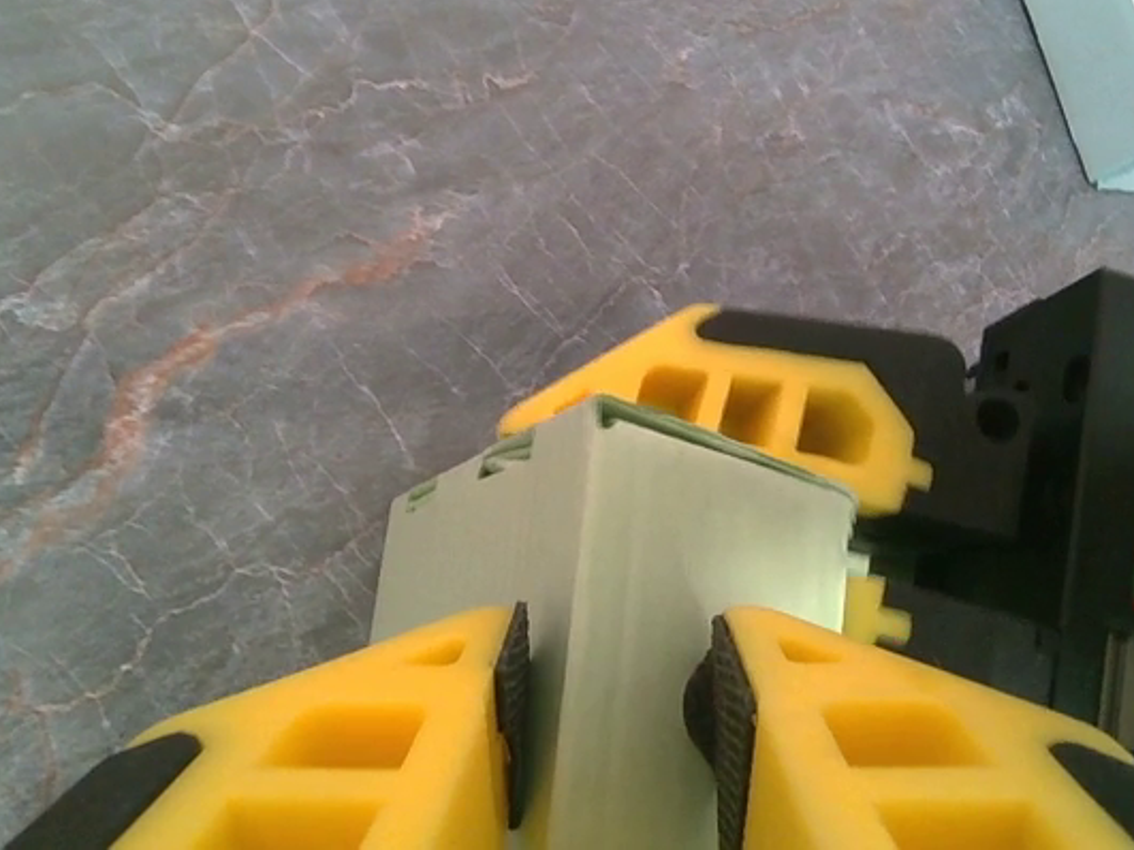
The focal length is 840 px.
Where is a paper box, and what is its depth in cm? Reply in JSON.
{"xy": [641, 573], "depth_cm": 9.3}
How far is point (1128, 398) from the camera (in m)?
0.11
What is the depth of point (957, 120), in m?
0.31
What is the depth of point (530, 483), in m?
0.11
